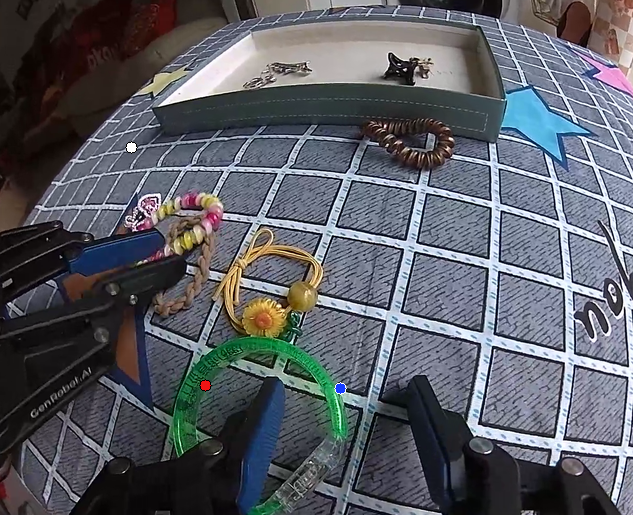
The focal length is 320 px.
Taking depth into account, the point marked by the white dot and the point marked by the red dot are 11.2 in apart.
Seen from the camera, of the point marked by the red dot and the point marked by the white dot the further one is the point marked by the white dot.
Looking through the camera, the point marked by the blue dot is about 4.9 in away.
